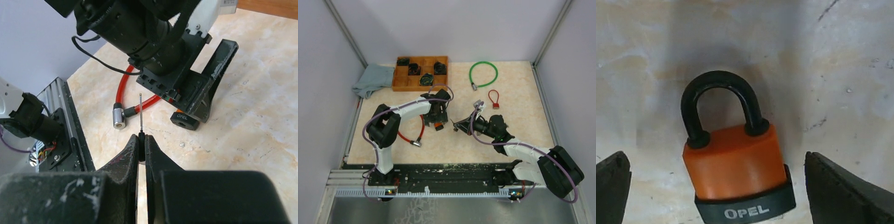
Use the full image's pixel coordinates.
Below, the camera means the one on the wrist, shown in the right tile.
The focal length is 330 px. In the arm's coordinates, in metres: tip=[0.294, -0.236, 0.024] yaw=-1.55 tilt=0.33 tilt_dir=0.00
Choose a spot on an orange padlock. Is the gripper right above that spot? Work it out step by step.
Orange padlock: at (737, 169)
Going straight down, the gripper lands at: (718, 161)
Error right in the picture ~ 0.008 m
Error up in the picture ~ 0.003 m
Picture right, in the arm's axes = (cos(yaw), sin(yaw)) = (cos(-1.55), sin(-1.55)) = (0.021, -1.000)
Picture up, in the arm's axes = (-sin(yaw), cos(yaw)) = (1.000, 0.021)
Move = error right * picture right + error up * picture up = 0.008 * (0.021, -1.000) + 0.003 * (1.000, 0.021) = (0.003, -0.008) m
Goal = tip + move = (0.294, -0.236) + (0.003, -0.008) = (0.297, -0.244) m
Distance to move = sqrt(0.003**2 + (-0.008)**2) = 0.009 m
Lined up (within 0.02 m)? 0.009 < 0.02, so yes
